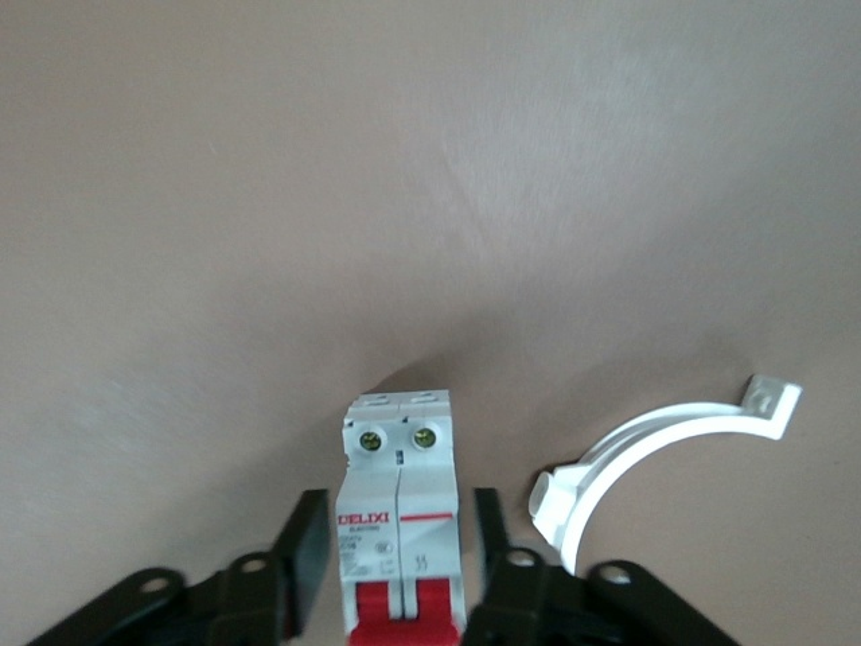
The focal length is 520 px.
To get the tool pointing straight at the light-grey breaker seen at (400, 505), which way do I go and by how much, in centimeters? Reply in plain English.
The offset is 0.1 centimetres right and 1.0 centimetres up.
